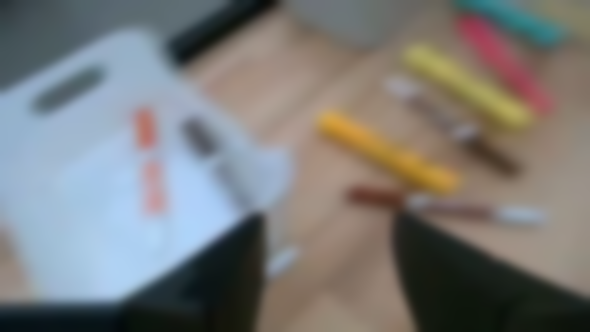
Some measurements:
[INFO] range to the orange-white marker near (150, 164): 0.303 m
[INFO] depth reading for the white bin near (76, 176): 0.307 m
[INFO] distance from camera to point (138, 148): 0.319 m
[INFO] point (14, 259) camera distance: 0.276 m
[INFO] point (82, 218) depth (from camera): 0.285 m
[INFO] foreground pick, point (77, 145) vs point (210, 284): point (210, 284)
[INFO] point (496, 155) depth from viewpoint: 0.288 m
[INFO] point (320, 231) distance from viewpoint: 0.272 m
